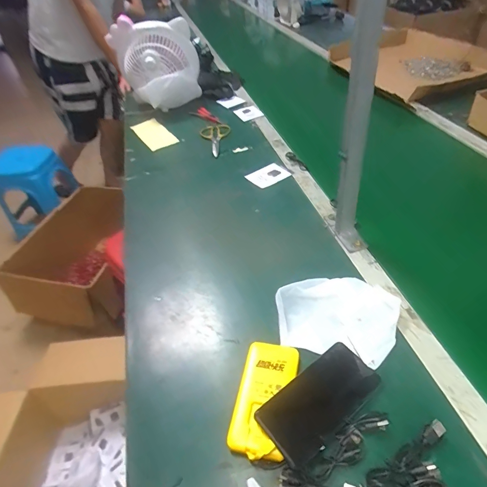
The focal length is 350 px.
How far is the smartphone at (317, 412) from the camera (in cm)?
43.1
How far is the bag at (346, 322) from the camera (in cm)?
49.9
